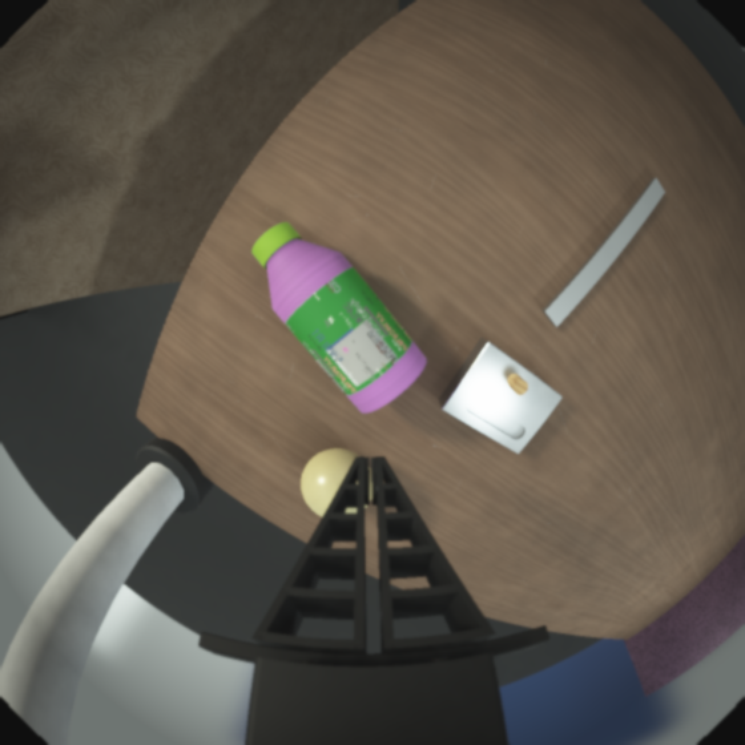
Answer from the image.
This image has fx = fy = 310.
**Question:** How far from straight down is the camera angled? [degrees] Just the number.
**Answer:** 19

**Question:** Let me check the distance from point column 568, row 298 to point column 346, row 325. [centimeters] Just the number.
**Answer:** 16.3

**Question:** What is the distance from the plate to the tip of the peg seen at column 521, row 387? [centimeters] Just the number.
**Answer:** 1.4

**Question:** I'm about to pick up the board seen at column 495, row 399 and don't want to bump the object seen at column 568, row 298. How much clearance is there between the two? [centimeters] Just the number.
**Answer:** 4.0

